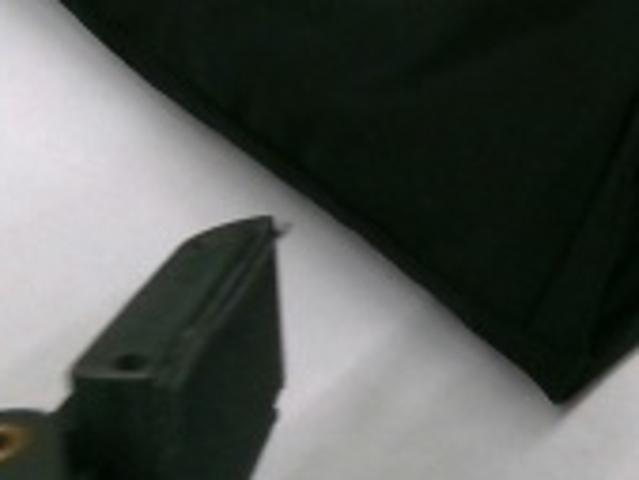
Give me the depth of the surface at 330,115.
5.3 in
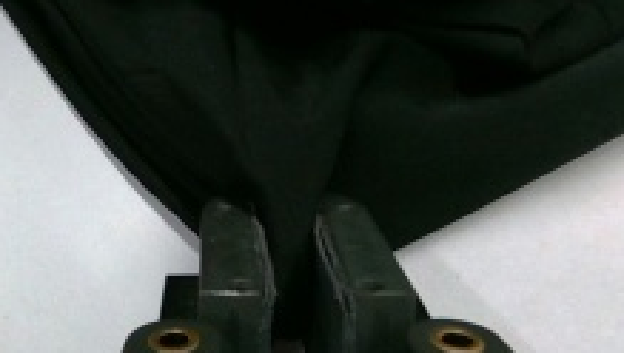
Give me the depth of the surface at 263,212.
3.8 in
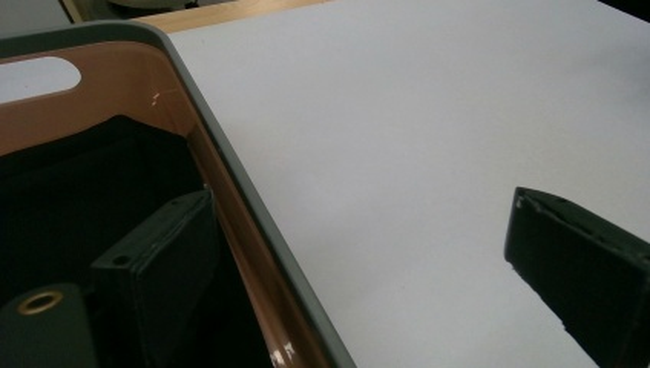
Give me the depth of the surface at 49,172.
7.5 in
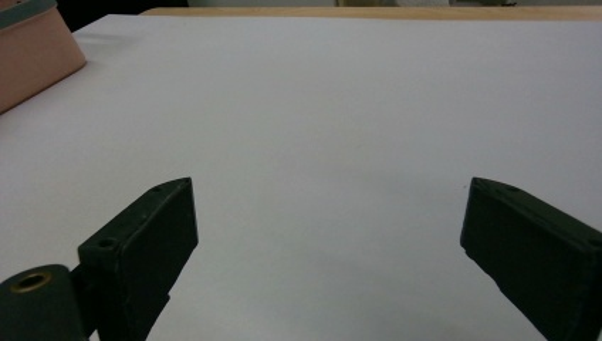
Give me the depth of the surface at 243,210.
7.7 in
